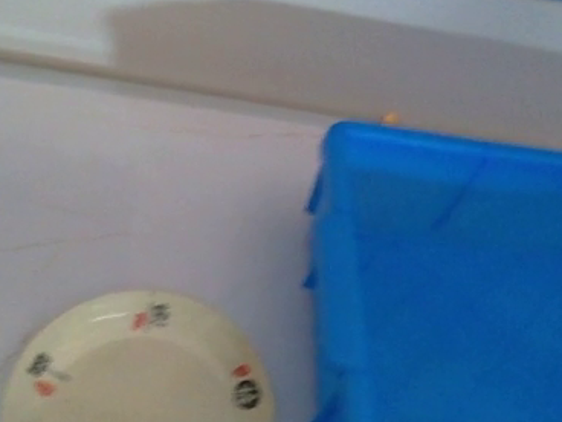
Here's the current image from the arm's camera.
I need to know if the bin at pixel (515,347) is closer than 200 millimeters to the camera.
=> No
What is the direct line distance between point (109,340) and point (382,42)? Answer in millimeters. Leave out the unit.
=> 320
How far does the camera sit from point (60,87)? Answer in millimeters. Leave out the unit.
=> 482
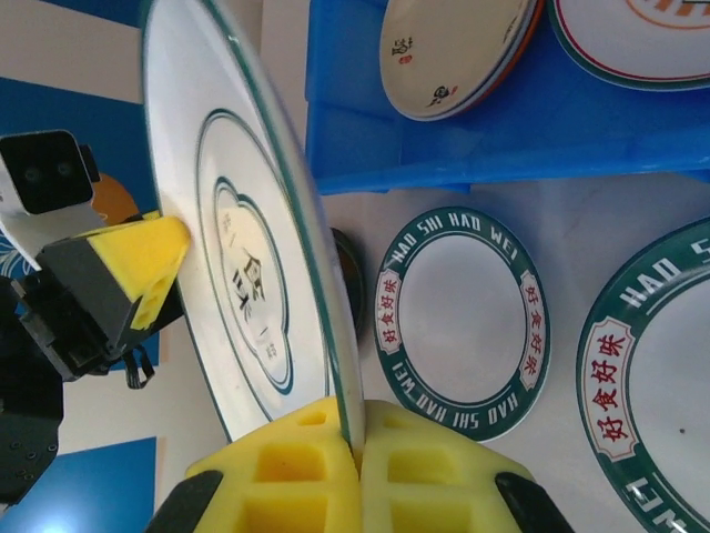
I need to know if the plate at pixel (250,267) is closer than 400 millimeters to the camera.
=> Yes
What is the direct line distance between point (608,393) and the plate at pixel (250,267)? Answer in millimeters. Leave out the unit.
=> 215
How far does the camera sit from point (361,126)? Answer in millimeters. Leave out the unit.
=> 375
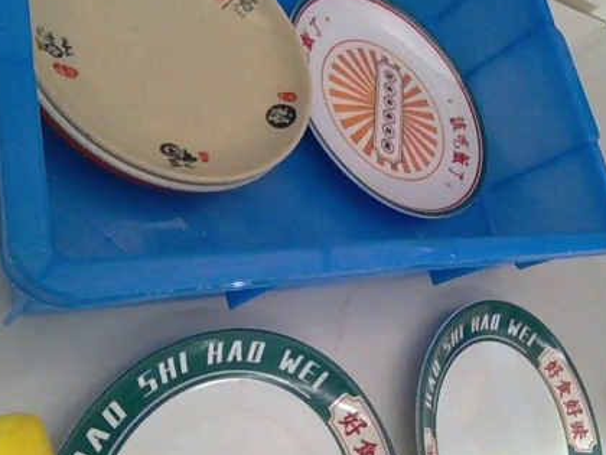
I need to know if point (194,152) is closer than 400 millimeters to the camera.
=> Yes
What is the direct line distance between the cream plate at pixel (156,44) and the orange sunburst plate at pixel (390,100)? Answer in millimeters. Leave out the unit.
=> 176
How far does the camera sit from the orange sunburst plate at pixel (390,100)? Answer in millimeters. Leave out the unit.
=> 404
